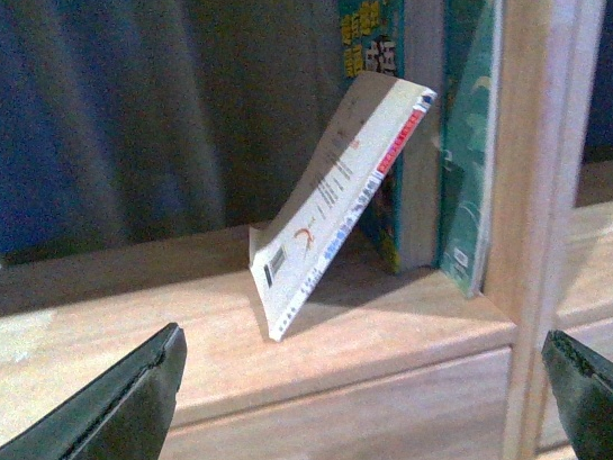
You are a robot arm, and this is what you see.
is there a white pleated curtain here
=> no
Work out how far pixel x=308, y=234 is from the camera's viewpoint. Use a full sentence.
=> The range from the camera to pixel x=308, y=234 is 35.0 centimetres.
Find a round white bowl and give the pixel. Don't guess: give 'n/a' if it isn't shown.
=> n/a
